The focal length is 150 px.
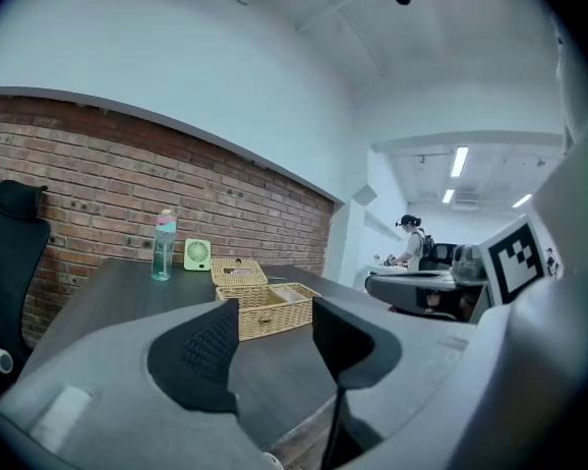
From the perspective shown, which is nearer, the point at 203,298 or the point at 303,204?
the point at 203,298

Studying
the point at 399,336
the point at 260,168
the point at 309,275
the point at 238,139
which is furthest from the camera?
the point at 309,275

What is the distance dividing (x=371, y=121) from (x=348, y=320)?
221.7 cm

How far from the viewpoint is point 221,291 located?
39.3cm

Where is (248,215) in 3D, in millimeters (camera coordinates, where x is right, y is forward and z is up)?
(-289, 946, 126)

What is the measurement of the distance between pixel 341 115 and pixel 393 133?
61.7cm

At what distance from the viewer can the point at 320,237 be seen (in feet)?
5.092

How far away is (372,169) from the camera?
4.956 feet

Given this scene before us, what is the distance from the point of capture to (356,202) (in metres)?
1.607

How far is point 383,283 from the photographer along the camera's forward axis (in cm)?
16.3

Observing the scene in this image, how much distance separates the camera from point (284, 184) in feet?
3.688

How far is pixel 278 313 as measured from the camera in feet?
1.236

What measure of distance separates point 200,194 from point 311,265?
3.767ft

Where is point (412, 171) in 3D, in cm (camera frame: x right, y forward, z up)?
(324.6, 344.3, 165.2)

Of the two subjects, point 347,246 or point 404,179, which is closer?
point 347,246

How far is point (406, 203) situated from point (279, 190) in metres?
6.107

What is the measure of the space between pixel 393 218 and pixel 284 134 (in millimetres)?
3465

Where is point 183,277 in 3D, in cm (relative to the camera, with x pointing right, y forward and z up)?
(-47.2, 56.3, -19.1)

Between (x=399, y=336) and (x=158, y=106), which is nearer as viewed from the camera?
(x=399, y=336)

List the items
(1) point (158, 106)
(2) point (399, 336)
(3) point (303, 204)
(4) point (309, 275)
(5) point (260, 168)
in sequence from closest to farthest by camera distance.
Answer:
1. (2) point (399, 336)
2. (1) point (158, 106)
3. (5) point (260, 168)
4. (4) point (309, 275)
5. (3) point (303, 204)

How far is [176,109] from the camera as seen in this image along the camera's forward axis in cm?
43.9

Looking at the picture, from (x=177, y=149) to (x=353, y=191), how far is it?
1.505m

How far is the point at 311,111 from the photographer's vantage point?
105.6cm
